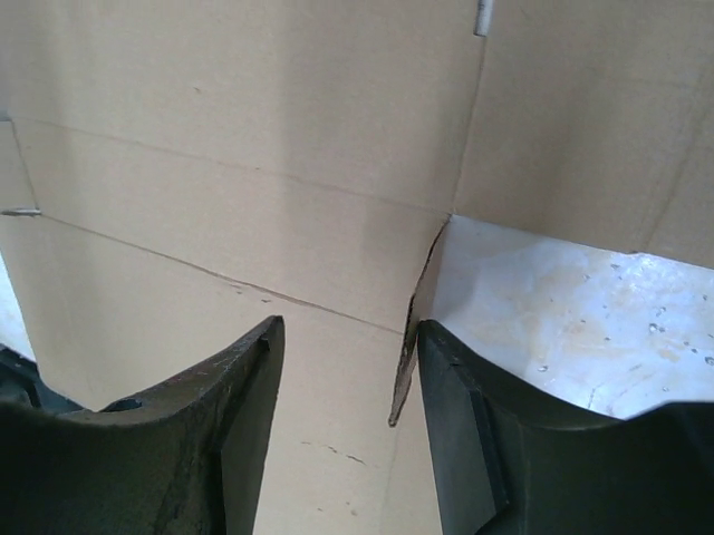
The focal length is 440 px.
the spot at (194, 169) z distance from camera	20.9 cm
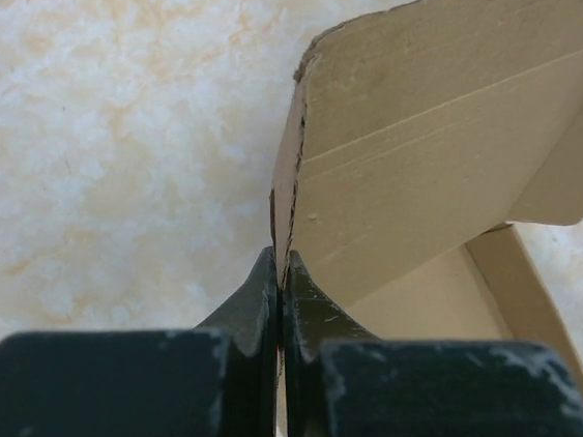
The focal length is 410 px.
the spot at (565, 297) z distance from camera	45.0 cm
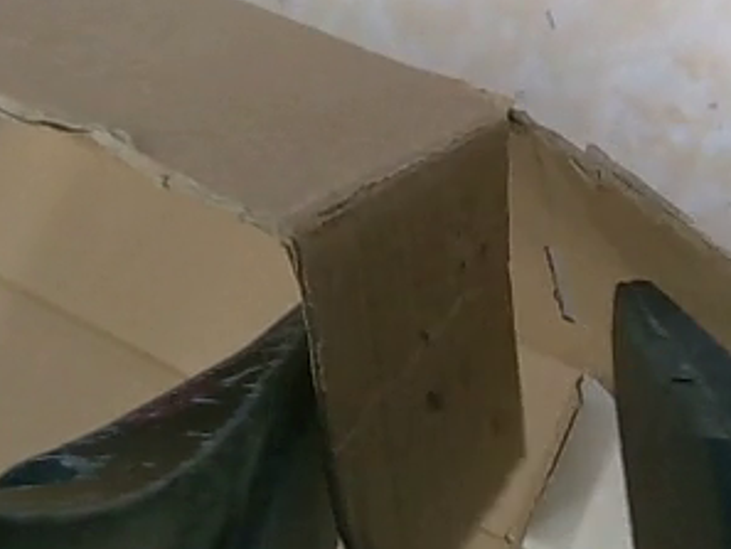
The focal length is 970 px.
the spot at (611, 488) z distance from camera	30.8 cm
